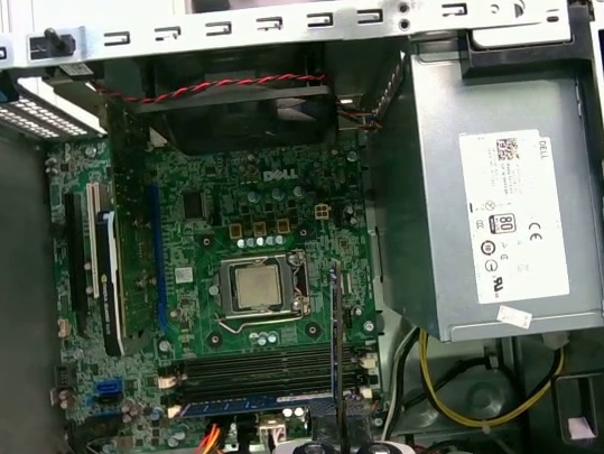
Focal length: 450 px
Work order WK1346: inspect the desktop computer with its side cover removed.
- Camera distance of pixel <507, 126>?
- 205 mm
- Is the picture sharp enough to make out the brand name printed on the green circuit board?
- Yes, it's readable
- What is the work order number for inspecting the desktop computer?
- The work order number is WK1346.
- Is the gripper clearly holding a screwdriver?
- No, no screwdriver is visible
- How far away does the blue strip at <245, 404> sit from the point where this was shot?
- 315 mm
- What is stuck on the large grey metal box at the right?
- A white label
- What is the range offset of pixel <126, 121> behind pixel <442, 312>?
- 102 mm
